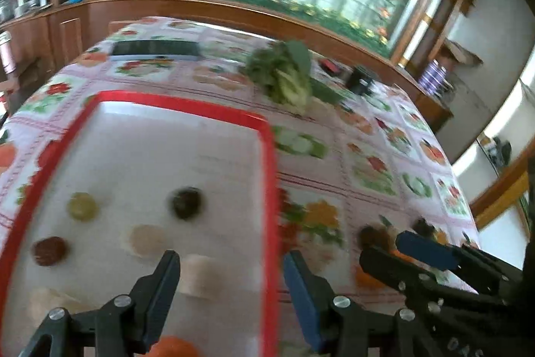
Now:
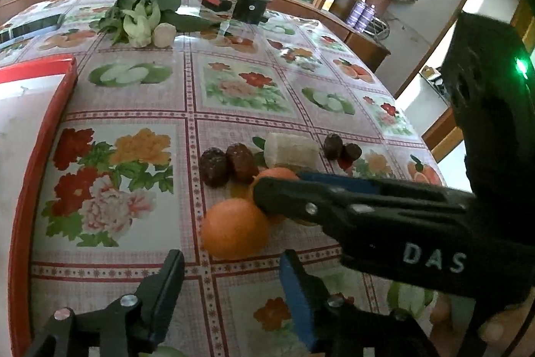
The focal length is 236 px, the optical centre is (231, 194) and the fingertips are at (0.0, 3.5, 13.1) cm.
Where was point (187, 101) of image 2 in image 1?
[344, 180]
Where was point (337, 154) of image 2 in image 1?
[422, 232]
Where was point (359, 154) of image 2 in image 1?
[433, 232]
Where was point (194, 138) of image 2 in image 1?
[350, 211]
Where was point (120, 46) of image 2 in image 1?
[280, 108]
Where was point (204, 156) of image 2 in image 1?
[362, 228]
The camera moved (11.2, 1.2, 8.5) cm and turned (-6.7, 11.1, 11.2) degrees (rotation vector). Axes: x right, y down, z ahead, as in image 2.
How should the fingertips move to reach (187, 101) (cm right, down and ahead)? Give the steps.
In image 1: (344, 180)
Lens distortion: too large to triangulate
Depth ~ 19.2 cm
Right of the camera ~ -3.8 cm
Down from the camera ~ -8.1 cm
From the fingertips = (right, down, depth) - fingertips = (-3.8, -8.1, 19.2) - (0.0, 3.5, 13.1) = (-3.8, -11.6, 6.1) cm
If I closed now, would that point be between the fingertips? no
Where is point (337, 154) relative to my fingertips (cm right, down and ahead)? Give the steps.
In image 1: (422, 232)
Lens distortion: too large to triangulate
Depth ~ 20.1 cm
Right of the camera ~ 9.9 cm
Down from the camera ~ -3.7 cm
From the fingertips = (right, down, depth) - fingertips = (9.9, -3.7, 20.1) - (0.0, 3.5, 13.1) = (9.9, -7.2, 7.0) cm
If I closed now, would that point be between the fingertips? no
